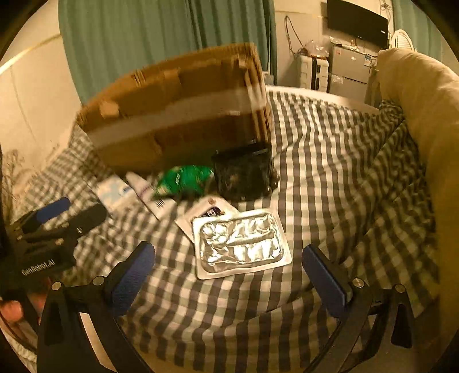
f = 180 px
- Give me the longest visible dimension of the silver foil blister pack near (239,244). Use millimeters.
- about 93 mm
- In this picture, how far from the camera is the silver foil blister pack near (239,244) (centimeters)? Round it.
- about 17 cm
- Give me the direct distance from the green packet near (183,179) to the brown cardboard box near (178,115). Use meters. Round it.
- about 0.08 m
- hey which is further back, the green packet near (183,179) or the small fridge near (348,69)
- the small fridge
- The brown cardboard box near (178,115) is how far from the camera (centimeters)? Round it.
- about 18 cm
